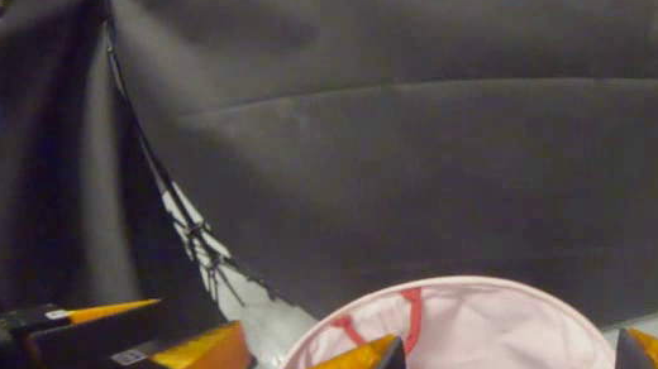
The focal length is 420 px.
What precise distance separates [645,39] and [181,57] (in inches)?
27.32

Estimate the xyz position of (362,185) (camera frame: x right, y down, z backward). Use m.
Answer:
(0.055, 0.001, -0.670)

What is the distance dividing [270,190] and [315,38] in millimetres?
310

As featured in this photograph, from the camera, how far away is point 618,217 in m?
0.55

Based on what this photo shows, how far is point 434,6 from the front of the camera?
0.48 metres

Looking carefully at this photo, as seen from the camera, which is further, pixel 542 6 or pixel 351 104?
pixel 351 104

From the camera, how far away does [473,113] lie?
534 mm

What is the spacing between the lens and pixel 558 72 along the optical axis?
45.7 centimetres

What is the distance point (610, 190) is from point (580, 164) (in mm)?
83

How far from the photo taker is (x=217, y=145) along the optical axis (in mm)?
700

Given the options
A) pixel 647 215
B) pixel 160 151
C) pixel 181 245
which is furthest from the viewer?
pixel 181 245

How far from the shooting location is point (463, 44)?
1.606ft

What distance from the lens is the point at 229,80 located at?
2.061 feet

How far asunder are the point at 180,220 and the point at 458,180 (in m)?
0.63

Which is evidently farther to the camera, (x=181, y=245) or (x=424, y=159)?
(x=181, y=245)

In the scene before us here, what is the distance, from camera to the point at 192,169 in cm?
73.1

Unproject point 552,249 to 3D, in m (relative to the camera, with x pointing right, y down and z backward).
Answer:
(0.394, 0.140, -0.639)

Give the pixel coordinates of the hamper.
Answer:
(502, 320)
